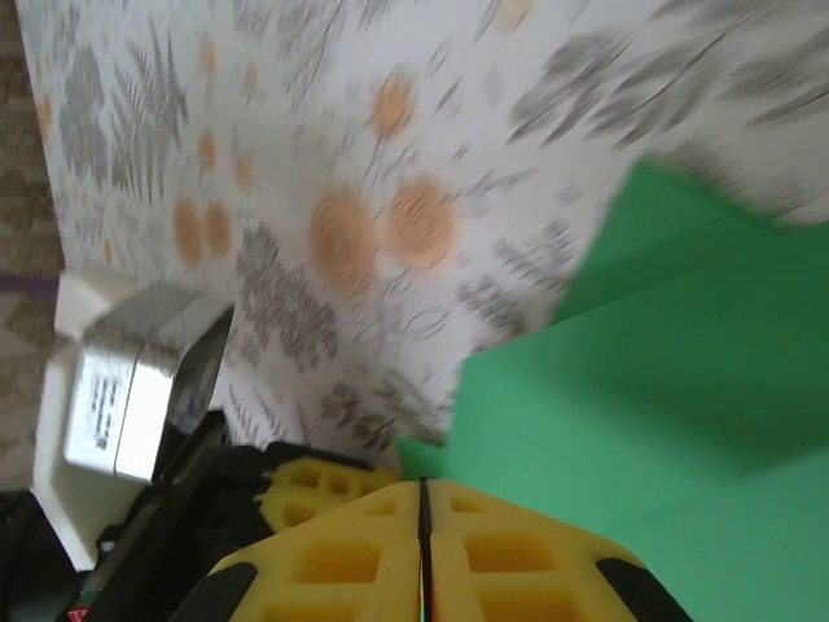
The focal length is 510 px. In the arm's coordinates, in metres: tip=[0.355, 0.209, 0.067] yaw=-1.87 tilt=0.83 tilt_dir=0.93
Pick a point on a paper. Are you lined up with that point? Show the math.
Paper: at (647, 389)
Where the gripper would land if it went straight down: (568, 422)
Error right in the picture ≈ 0.019 m
Error up in the picture ≈ 0.013 m
Picture right, in the arm's axes = (cos(yaw), sin(yaw)) = (cos(-1.87), sin(-1.87)) = (-0.295, -0.956)
Picture up, in the arm's axes = (-sin(yaw), cos(yaw)) = (0.956, -0.295)
Move = error right × picture right + error up × picture up = 0.019 × (-0.295, -0.956) + 0.013 × (0.956, -0.295) = (0.007, -0.022) m
New position = tip + move = (0.355, 0.209) + (0.007, -0.022) = (0.362, 0.187) m
Distance to move = √(0.007² + (-0.022)²) = 0.023 m
Lined up (within 0.02 m)? 0.023 ≥ 0.02, so no
